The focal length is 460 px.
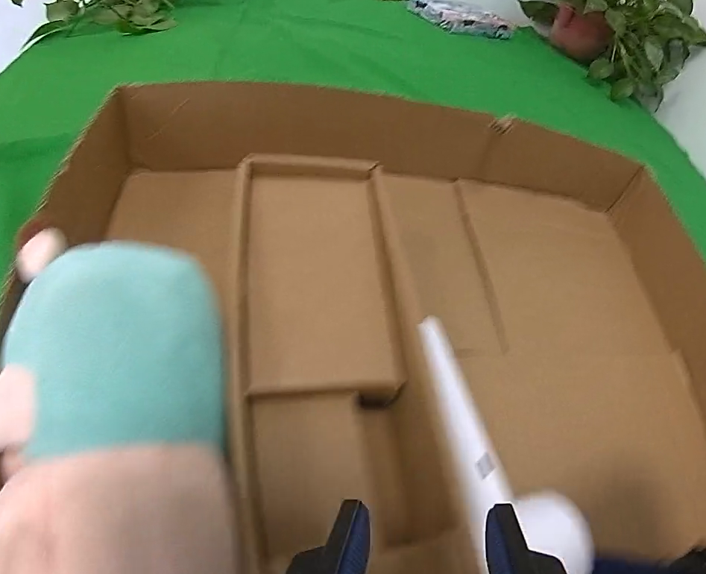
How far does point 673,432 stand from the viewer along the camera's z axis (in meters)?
0.26

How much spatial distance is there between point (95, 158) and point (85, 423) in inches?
7.76

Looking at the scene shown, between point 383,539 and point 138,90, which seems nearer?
point 383,539

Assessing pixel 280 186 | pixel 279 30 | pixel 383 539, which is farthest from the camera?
pixel 279 30

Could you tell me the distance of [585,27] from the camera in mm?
780

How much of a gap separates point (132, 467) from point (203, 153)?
26.6 centimetres

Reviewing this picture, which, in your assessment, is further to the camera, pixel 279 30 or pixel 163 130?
pixel 279 30

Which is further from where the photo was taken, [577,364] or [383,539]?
[577,364]

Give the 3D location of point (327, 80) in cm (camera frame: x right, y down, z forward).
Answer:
(-3.7, -24.1, 49.3)

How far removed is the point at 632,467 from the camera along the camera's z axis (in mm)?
241

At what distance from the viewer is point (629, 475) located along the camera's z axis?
0.24 m

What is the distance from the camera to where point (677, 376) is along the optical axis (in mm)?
298

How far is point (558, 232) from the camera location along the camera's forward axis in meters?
0.37

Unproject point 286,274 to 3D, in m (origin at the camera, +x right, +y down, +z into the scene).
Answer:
(-0.032, -0.007, 0.221)

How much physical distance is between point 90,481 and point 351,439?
11.4cm

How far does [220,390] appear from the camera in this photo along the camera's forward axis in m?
0.16

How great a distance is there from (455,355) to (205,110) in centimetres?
24.1

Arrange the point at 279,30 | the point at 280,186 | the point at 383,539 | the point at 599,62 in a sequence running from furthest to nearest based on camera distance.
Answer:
the point at 599,62
the point at 279,30
the point at 280,186
the point at 383,539

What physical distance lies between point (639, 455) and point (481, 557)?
177 mm

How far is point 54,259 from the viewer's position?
0.16 metres

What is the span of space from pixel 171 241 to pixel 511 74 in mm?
599

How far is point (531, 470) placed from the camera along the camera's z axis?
0.23 metres

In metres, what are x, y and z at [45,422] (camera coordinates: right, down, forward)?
(-0.096, 0.034, 0.113)
